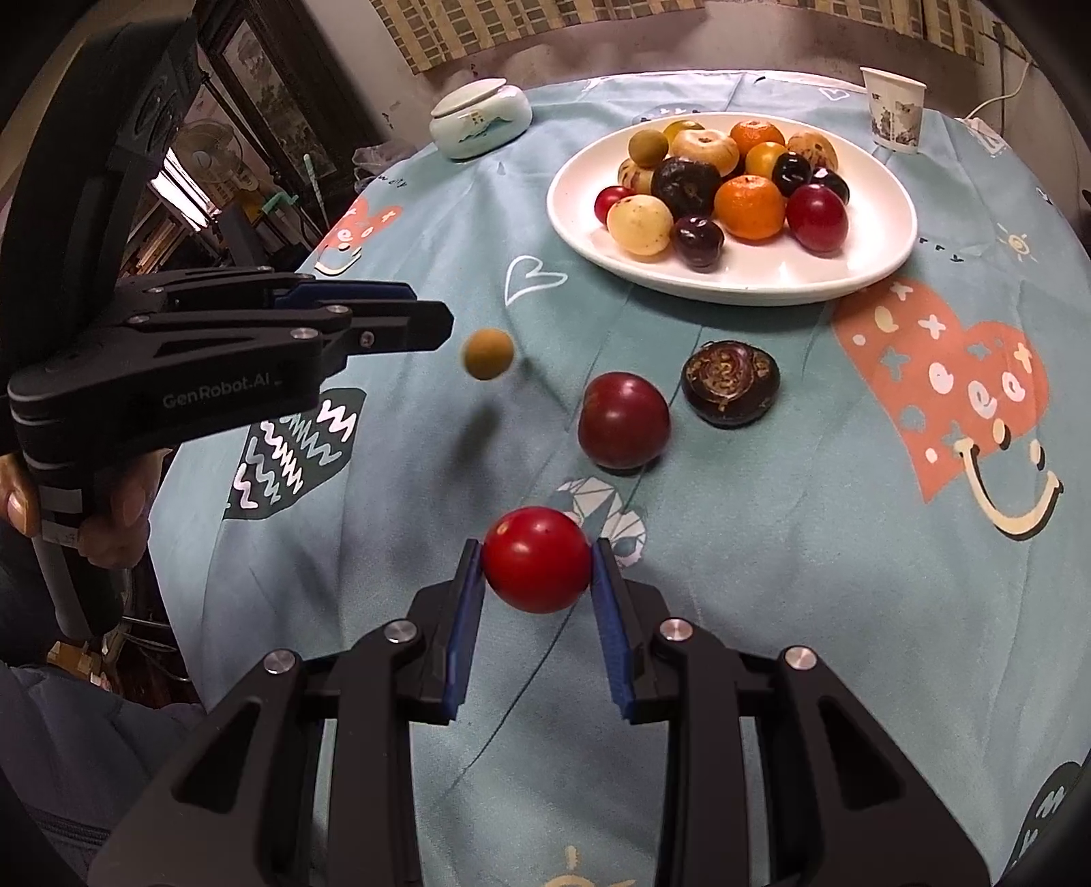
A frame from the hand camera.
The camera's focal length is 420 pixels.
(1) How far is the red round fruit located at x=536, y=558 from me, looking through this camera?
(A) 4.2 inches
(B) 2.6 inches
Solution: (A)
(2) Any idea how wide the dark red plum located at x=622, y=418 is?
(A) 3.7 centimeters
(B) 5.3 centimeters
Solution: (A)
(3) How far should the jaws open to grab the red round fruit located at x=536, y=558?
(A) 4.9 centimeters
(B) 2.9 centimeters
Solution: (B)
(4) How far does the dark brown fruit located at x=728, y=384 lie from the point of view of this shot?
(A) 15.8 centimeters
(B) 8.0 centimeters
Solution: (A)
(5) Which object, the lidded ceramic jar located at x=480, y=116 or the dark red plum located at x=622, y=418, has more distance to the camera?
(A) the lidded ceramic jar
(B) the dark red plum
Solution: (A)
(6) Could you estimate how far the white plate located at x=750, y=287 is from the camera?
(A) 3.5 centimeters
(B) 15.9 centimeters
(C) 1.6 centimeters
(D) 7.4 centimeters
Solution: (B)
